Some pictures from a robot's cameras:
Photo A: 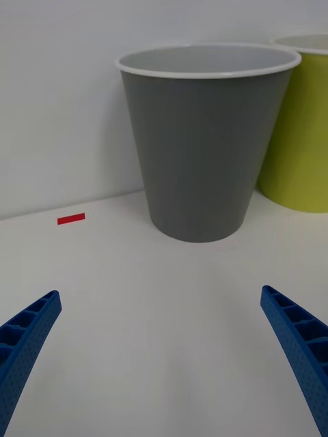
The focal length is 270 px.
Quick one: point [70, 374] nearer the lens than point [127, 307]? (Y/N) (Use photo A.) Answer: Y
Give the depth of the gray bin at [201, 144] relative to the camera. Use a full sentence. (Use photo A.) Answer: The distance from the camera to the gray bin at [201, 144] comes out to 291 mm.
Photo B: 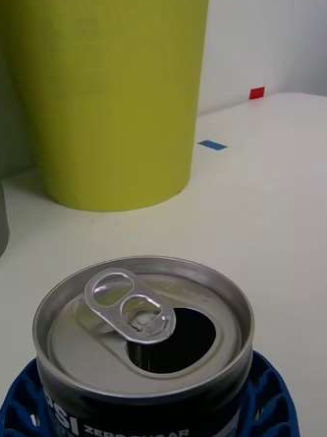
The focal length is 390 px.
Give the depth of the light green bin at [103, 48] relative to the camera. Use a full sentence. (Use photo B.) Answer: The light green bin at [103, 48] lies at roughly 281 mm from the camera.
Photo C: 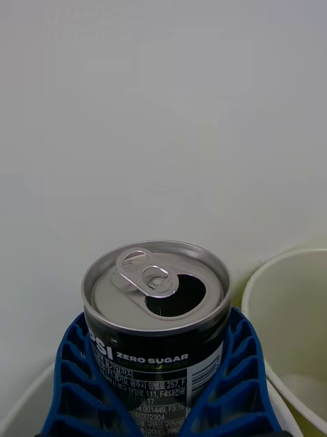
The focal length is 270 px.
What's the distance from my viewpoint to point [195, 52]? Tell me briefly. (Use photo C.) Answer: Looking through the camera, point [195, 52] is about 195 mm away.
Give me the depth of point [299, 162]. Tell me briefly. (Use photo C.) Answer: The range from the camera to point [299, 162] is 267 mm.
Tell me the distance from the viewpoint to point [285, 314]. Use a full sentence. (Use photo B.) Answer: From where the picture was taken, point [285, 314] is about 236 mm away.
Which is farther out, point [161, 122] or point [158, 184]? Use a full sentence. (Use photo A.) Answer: Checking point [161, 122] against point [158, 184], the farther from the camera turns out to be point [158, 184].
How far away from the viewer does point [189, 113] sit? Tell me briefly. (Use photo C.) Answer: In camera coordinates, point [189, 113] has a depth of 207 mm.
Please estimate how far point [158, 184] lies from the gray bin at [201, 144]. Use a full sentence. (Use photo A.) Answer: Measured point to point, point [158, 184] and the gray bin at [201, 144] are 88 mm apart.
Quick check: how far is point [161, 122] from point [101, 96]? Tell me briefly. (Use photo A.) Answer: Point [161, 122] and point [101, 96] sit about 162 mm from each other.
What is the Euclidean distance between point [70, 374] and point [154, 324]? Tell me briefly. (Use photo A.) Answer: Straight-line distance, point [70, 374] to point [154, 324]: 96 mm.
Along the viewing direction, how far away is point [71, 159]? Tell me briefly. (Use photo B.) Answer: Looking through the camera, point [71, 159] is about 336 mm away.
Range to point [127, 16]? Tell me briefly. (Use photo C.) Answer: Point [127, 16] lies at roughly 171 mm from the camera.
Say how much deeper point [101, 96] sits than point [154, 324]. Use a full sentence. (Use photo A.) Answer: Point [101, 96] is more remote from the camera than point [154, 324] by 95 mm.
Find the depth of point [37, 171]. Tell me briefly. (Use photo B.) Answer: The distance between the lens and point [37, 171] is 455 mm.
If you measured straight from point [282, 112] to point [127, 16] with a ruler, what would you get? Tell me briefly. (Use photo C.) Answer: The estimated distance from point [127, 16] to point [282, 112] is 152 mm.
